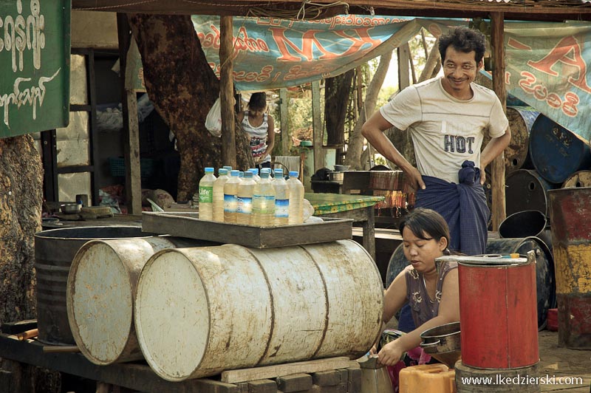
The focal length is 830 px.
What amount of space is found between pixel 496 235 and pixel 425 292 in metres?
3.54

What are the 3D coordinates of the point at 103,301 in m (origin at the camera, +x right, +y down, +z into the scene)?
(-0.98, 0.53, 4.24)

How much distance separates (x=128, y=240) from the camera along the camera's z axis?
4.29 meters

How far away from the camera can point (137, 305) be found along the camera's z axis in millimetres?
3998

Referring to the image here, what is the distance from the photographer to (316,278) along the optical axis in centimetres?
396

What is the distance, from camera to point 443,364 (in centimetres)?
396

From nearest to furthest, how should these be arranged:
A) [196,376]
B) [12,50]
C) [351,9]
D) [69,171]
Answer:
[196,376], [12,50], [351,9], [69,171]

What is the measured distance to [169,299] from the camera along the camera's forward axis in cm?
386

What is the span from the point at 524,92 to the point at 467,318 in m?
5.14

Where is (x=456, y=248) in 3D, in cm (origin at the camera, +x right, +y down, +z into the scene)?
(103, 33, 530)

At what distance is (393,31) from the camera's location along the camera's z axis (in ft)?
31.3

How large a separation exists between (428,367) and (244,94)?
48.2 ft

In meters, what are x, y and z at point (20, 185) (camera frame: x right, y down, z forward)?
(-1.76, -0.07, 5.34)

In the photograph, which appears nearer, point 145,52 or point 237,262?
point 237,262

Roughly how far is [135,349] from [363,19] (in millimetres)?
7343

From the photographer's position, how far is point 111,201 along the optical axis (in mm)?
10922

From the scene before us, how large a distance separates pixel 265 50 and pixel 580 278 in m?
5.10

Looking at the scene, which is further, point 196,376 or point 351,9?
point 351,9

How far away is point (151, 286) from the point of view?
394 centimetres

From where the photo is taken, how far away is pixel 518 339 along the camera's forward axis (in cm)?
360

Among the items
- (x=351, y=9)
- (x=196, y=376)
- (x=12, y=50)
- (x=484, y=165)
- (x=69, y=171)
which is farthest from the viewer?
(x=69, y=171)

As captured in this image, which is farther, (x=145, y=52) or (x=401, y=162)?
(x=145, y=52)

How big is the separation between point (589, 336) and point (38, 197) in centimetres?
405
